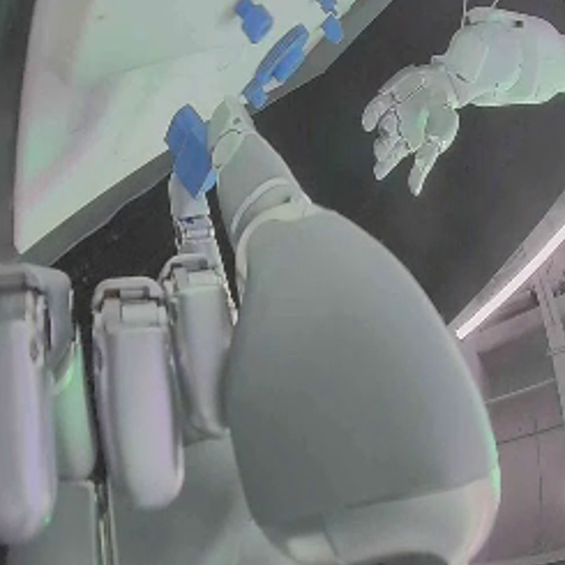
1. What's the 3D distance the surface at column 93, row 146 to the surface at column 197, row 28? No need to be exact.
0.08 meters.
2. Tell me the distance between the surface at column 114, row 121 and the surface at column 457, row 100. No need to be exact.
0.39 meters.
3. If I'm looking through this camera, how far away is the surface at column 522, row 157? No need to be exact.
1.03 meters.
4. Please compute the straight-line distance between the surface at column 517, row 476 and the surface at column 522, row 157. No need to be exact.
2.26 meters.
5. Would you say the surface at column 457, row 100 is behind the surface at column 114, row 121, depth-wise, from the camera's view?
Yes.
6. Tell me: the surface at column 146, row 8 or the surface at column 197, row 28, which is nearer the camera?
The surface at column 146, row 8.
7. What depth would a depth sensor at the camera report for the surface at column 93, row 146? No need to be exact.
0.13 meters.
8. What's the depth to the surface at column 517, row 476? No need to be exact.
2.06 meters.
